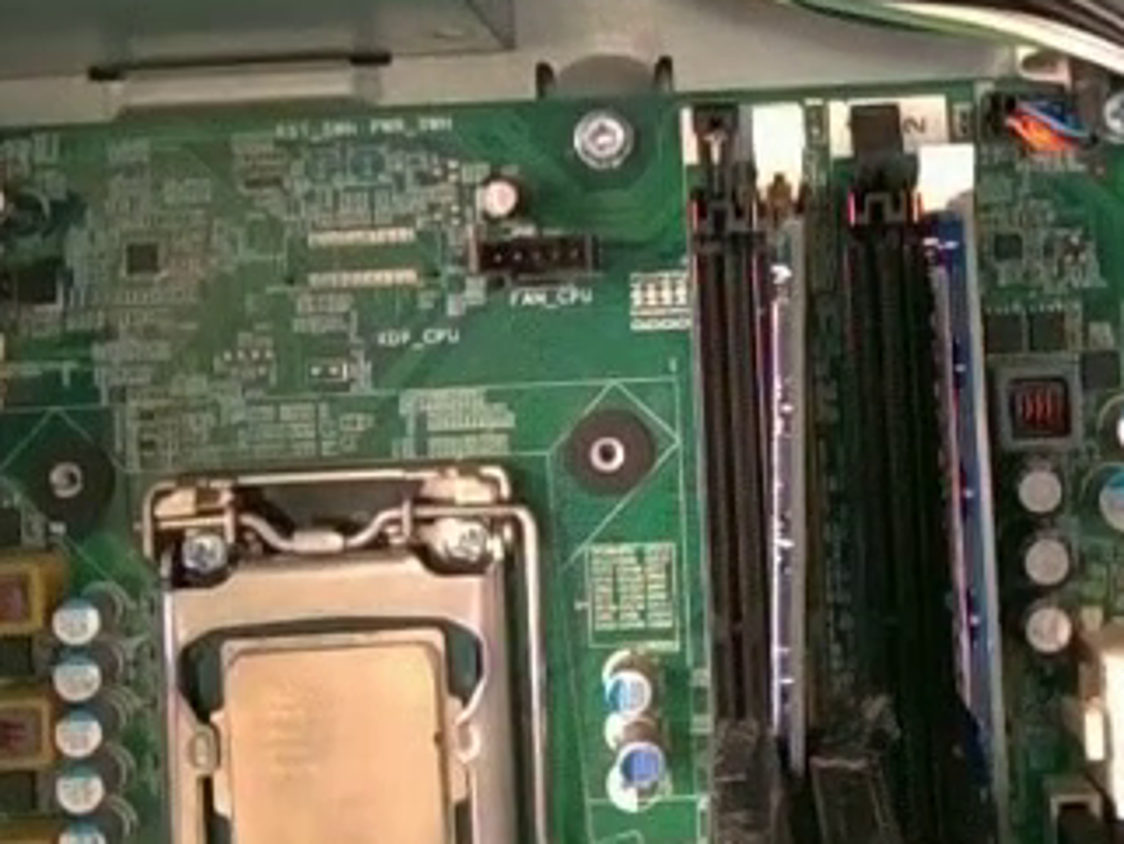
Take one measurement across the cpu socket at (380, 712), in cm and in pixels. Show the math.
Physical size ≈ 4.6 cm
Edges: (167, 726), (513, 704)
Size in the image = sqrt((513 - 167)^2 + (726 - 704)^2) = 347 px
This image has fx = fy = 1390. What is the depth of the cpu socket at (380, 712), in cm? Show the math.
Distance = focal length * physical size / size in the image = 1390 * 4.6 / 347 = 18.4 cm
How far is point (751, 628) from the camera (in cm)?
18.5
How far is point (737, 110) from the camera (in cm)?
18.9
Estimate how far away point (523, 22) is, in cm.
20.5
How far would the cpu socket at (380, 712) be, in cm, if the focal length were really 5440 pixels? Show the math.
Distance = focal length * physical size / size in the image = 5440 * 4.6 / 347 = 72.1 cm
